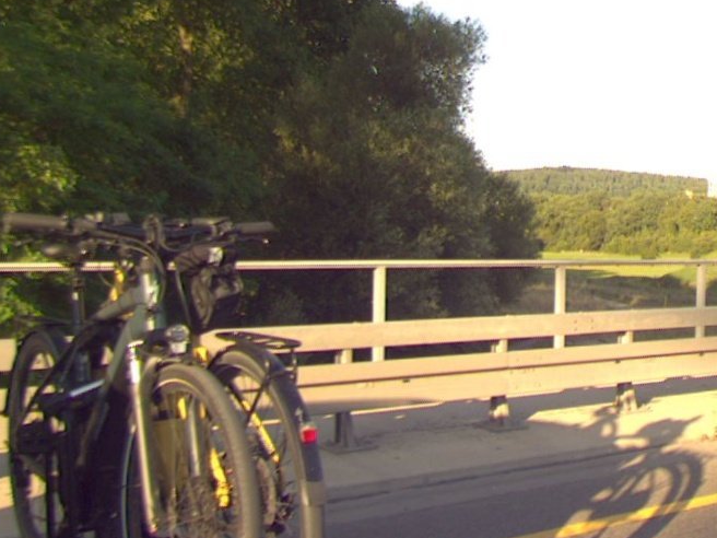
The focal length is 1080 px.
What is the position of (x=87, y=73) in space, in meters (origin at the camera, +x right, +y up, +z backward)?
(-6.02, 4.31, -26.28)

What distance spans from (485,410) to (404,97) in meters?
37.1

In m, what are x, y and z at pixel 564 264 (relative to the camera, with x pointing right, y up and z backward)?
(1.96, 0.04, -10.19)

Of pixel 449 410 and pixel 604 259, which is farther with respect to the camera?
pixel 604 259

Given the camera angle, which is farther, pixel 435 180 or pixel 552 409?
pixel 435 180

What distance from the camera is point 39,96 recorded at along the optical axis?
23807 mm

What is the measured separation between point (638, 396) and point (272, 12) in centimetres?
4412

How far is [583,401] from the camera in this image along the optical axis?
9.02 m

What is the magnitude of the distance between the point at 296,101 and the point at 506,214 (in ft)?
43.4

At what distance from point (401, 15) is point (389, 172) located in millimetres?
6744

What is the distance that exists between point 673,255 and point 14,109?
16.5 metres

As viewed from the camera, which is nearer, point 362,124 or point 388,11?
point 362,124

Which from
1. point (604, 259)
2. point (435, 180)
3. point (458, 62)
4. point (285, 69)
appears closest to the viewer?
point (604, 259)

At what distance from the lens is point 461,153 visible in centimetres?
3866

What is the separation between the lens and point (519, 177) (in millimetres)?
52247

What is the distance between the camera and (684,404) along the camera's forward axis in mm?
9010

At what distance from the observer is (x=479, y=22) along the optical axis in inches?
1776

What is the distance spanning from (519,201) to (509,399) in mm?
43243

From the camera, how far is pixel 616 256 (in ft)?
34.4

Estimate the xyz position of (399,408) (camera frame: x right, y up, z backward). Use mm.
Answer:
(338, -1051, -8634)

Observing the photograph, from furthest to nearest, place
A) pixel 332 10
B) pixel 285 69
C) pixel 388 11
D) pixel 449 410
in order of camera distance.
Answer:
1. pixel 332 10
2. pixel 285 69
3. pixel 388 11
4. pixel 449 410

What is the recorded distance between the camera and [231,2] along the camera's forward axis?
157 ft

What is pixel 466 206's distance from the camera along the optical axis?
40.3m
